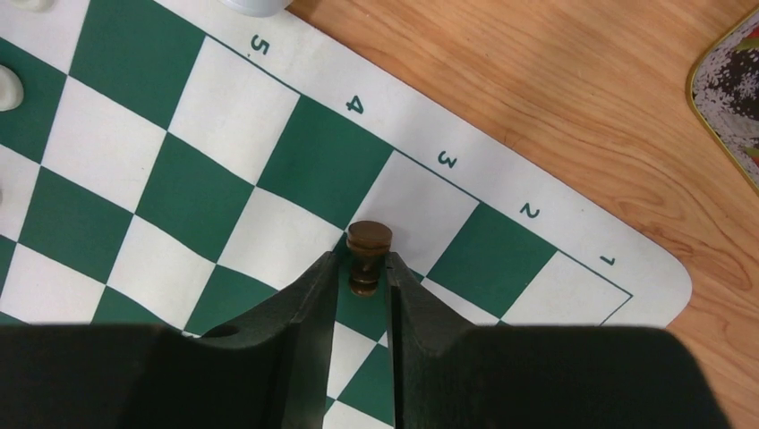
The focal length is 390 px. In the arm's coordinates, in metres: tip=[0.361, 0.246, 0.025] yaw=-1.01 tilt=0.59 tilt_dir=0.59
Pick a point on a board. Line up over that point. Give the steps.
Board: pixel (224, 116)
Spot straight below the gripper: (360, 262)
Offset right in the picture ≈ -0.047 m
Offset up in the picture ≈ 0.054 m
Picture right, in the arm's axes = (cos(yaw), sin(yaw)) = (cos(-1.01), sin(-1.01)) = (0.532, -0.847)
Picture up, in the arm's axes = (-sin(yaw), cos(yaw)) = (0.847, 0.532)
Move = offset right * picture right + offset up * picture up = -0.047 * (0.532, -0.847) + 0.054 * (0.847, 0.532) = (0.021, 0.069) m
Target = tip + move = (0.361, 0.246) + (0.021, 0.069) = (0.382, 0.315) m
Distance to move = sqrt(0.021^2 + 0.069^2) = 0.072 m
Lined up to begin with (within 0.02 m)? 0.072 >= 0.02, so no
